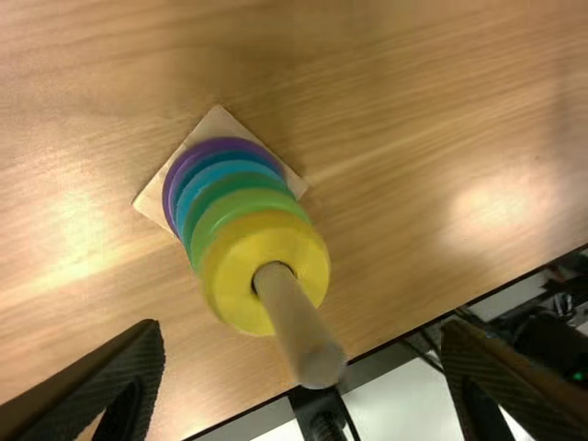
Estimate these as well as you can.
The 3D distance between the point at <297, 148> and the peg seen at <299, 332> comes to 18.6 cm.
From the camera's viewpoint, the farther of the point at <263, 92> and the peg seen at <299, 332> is the point at <263, 92>.
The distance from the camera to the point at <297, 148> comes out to 26.4 cm.
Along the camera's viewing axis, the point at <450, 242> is 33.9 cm out.
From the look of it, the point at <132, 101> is 22.1 cm from the camera.
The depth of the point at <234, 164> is 17.7 cm.
